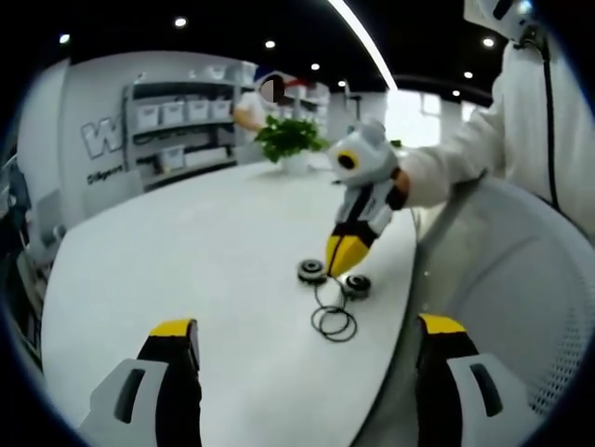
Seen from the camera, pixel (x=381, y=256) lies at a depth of 33.1 cm.
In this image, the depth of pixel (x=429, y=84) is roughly 319.9 cm.
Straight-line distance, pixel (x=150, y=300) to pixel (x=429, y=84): 590.2 cm.
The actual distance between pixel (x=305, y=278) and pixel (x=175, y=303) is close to 19.1 cm.
